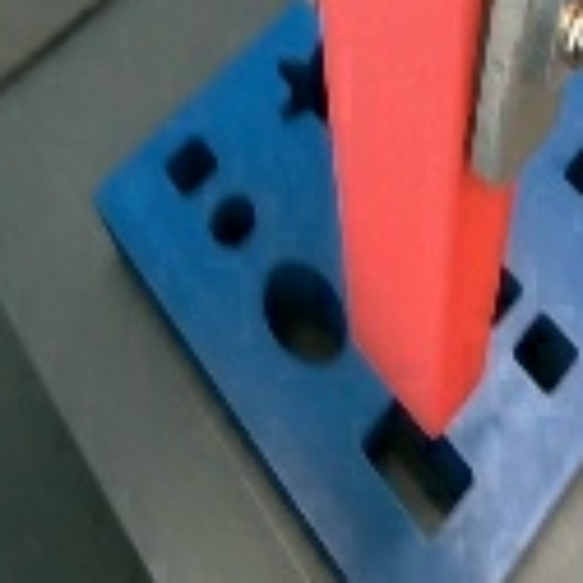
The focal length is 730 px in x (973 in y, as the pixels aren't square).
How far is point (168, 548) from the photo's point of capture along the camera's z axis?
356 millimetres

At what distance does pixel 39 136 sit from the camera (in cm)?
44.3

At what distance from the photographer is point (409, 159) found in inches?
6.18

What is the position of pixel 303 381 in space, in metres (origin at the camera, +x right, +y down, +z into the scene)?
(0.006, 0.029, 0.324)

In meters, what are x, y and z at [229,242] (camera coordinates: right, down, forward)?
(-0.031, -0.020, 0.382)

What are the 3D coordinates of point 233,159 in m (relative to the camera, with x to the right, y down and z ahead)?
(-0.028, -0.050, 0.364)

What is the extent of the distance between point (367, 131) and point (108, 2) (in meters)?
0.357

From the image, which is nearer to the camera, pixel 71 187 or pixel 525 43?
pixel 525 43

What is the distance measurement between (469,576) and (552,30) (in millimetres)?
217

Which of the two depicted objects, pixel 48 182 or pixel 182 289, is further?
pixel 48 182

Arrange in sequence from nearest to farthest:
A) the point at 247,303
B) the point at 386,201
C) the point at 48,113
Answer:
the point at 386,201 → the point at 247,303 → the point at 48,113

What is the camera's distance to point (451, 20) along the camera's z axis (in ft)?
0.384

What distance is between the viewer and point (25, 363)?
0.388 m

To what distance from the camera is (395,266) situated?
191mm

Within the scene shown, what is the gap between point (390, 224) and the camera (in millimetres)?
181

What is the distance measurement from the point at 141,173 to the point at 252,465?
120mm

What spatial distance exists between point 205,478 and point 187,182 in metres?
0.115

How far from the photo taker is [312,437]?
12.42 inches

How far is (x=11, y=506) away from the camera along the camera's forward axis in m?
0.302

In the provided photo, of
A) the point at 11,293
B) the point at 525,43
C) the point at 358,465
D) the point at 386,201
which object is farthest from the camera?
the point at 11,293

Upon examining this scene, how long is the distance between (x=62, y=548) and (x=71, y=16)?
0.262 m

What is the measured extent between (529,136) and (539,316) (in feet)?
0.672
